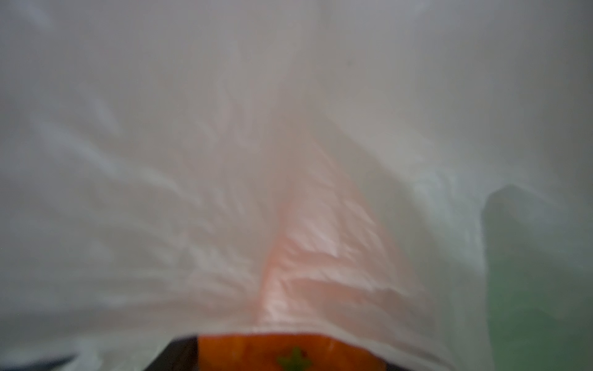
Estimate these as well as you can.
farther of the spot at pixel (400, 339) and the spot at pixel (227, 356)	The spot at pixel (400, 339).
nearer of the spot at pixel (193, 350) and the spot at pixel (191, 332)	The spot at pixel (193, 350).
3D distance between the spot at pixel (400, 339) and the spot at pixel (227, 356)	9.1 cm.
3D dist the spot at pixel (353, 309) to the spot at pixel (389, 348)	2.5 cm.
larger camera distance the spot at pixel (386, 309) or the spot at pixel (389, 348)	The spot at pixel (386, 309).
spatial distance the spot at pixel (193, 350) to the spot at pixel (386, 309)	8.8 cm.
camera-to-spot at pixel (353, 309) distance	9.2 cm.
